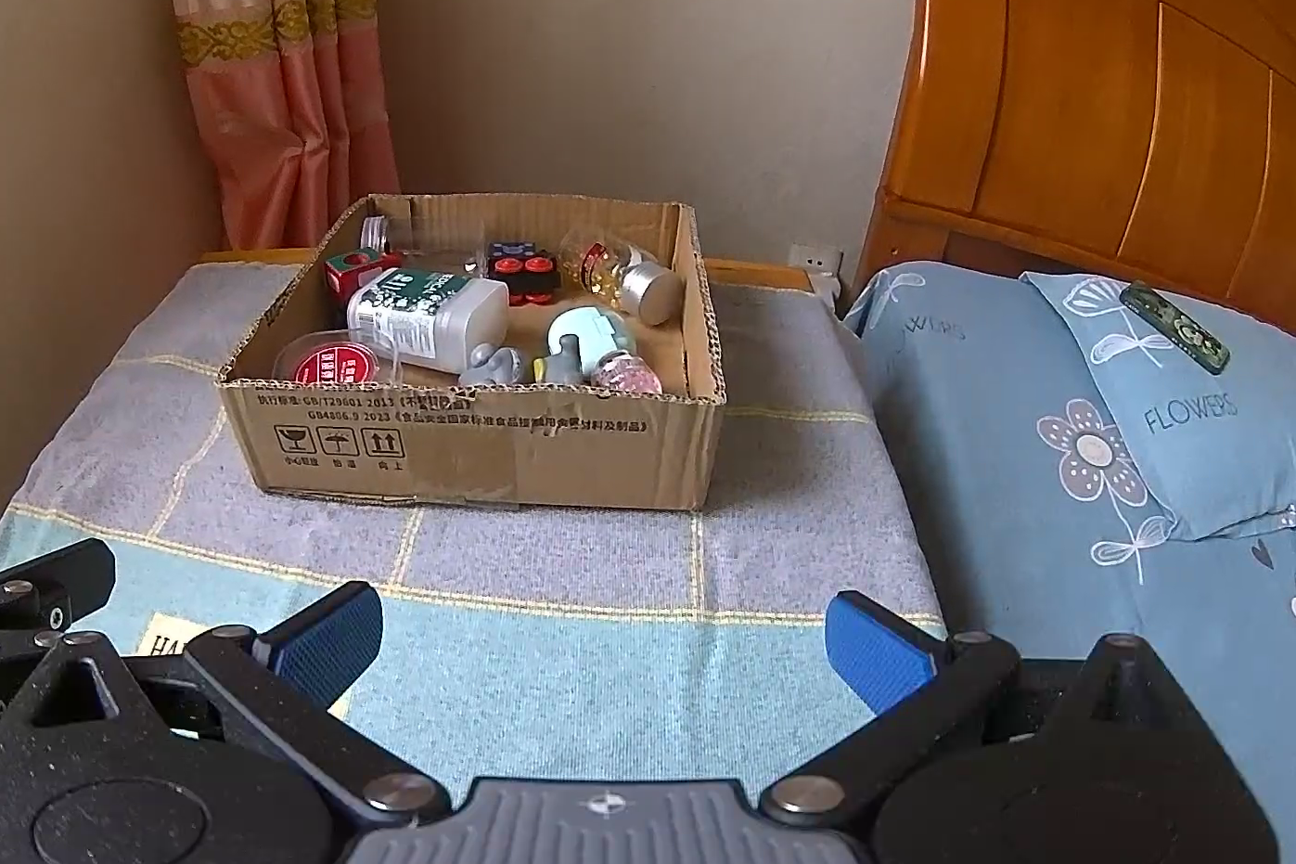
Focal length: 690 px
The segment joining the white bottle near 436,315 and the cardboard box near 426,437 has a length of 9 cm.
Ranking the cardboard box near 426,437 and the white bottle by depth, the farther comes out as the white bottle.
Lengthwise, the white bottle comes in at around 10 cm.
